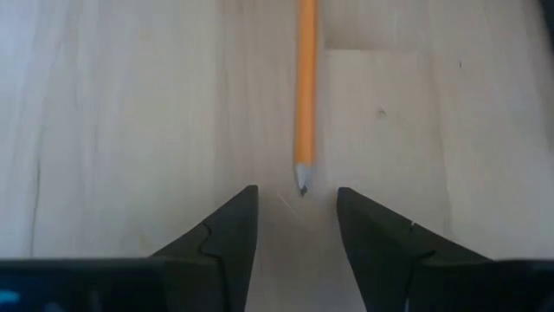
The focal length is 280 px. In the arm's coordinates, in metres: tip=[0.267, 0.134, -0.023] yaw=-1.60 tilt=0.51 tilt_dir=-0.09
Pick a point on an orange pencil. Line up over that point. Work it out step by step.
Orange pencil: at (305, 152)
Where the gripper would land: (303, 204)
Gap right in the image ≈ 0.000 m
Gap up in the image ≈ 0.020 m
Image right, in the arm's axes = (cos(yaw), sin(yaw)) = (cos(-1.60), sin(-1.60)) = (-0.029, -1.000)
Image up, in the arm's axes = (-sin(yaw), cos(yaw)) = (1.000, -0.029)
Move = gap right × image right + gap up × image up = 0.000 × (-0.029, -1.000) + 0.020 × (1.000, -0.029) = (0.020, -0.001) m
Target = tip + move = (0.267, 0.134) + (0.020, -0.001) = (0.287, 0.133) m
Distance to move = √(0.020² + (-0.001)²) = 0.02002 m
Lined up before moving (within 0.02 m)? 0.02002 ≥ 0.02, so no
